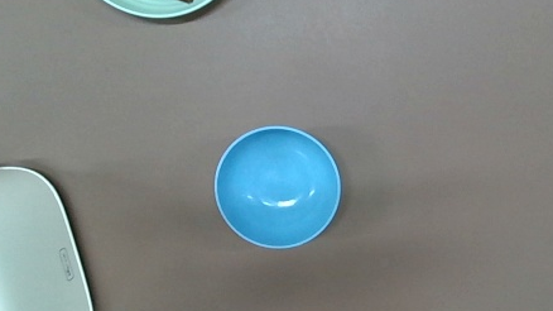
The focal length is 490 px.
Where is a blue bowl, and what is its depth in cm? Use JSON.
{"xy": [278, 180], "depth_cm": 56.8}
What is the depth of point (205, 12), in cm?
53.5
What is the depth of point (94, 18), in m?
0.533
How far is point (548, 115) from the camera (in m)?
0.569
